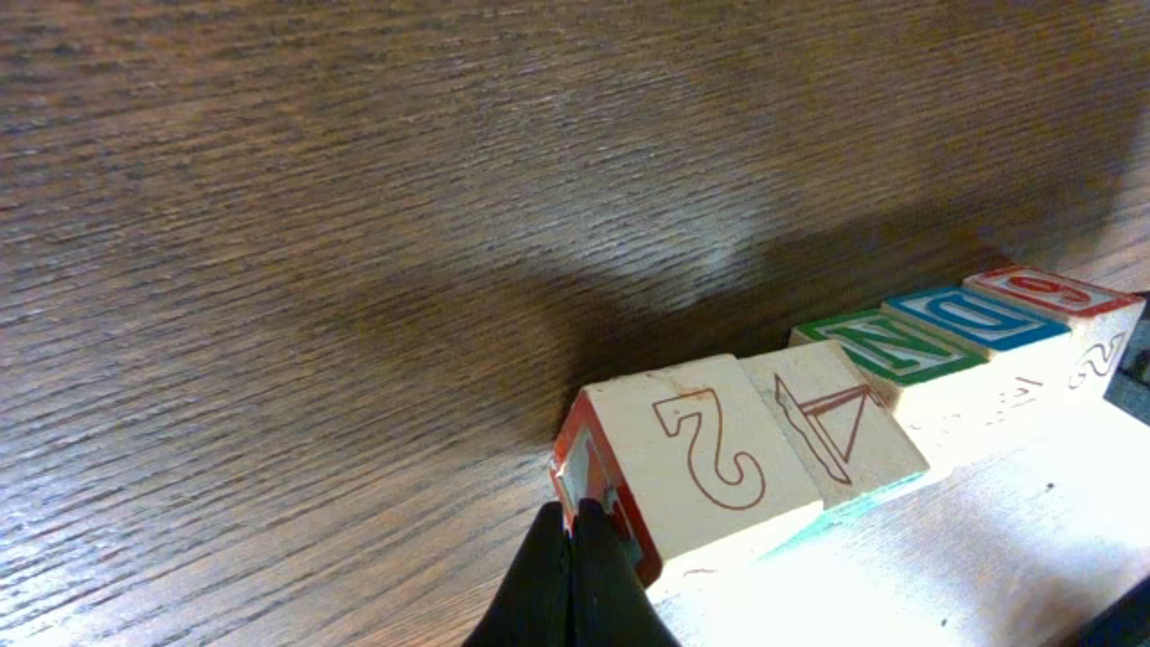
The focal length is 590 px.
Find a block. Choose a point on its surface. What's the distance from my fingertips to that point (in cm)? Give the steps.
Where the fingertips would meet: at (570, 531), depth ~ 9.5 cm
Block: at (672, 448), depth ~ 9.2 cm
Forward = object depth - fingertip depth = 9.2 - 9.5 = -0.3 cm
Right of the fingertips ~ 1.6 cm
Down from the fingertips ~ -1.4 cm
Total distance = sqrt(forward**2 + right**2 + down**2) = sqrt((-0.3)**2 + 1.6**2 + (-1.4)**2) = 2.1 cm
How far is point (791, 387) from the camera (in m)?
0.11
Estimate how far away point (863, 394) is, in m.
0.11
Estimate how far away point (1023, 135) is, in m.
0.14
